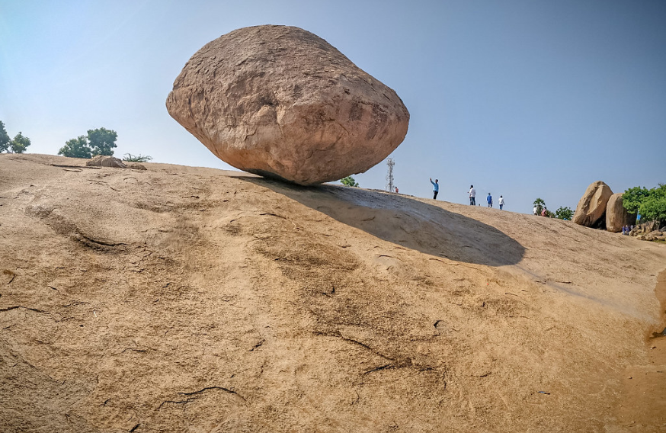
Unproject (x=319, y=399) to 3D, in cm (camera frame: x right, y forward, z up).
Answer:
(-9, 256, -128)

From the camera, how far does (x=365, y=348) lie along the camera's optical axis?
3125mm

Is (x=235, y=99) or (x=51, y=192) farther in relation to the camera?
(x=235, y=99)

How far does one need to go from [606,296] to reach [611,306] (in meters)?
0.42

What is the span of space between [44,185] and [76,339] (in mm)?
3095

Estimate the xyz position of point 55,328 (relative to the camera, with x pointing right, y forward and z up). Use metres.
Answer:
(-2.02, 2.66, -0.82)

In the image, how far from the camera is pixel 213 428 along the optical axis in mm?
2219

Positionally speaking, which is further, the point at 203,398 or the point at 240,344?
the point at 240,344

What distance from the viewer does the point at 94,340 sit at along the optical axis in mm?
2654

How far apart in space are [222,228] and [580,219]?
16329 mm

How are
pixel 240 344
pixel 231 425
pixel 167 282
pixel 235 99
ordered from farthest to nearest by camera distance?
pixel 235 99 → pixel 167 282 → pixel 240 344 → pixel 231 425

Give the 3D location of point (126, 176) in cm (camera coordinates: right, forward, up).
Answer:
(-306, 545, 59)

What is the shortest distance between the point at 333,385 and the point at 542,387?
6.02ft

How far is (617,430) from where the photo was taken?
2631 mm

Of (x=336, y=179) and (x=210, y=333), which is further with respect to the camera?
(x=336, y=179)

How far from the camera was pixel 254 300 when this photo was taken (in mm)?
3418

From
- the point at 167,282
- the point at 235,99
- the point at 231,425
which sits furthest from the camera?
the point at 235,99

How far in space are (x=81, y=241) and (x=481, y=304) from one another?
171 inches

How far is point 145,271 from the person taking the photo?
350cm

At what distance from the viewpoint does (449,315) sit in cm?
389

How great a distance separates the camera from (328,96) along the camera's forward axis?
17.4 ft

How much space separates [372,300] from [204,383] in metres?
1.85

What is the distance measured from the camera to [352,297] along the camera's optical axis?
12.4 ft
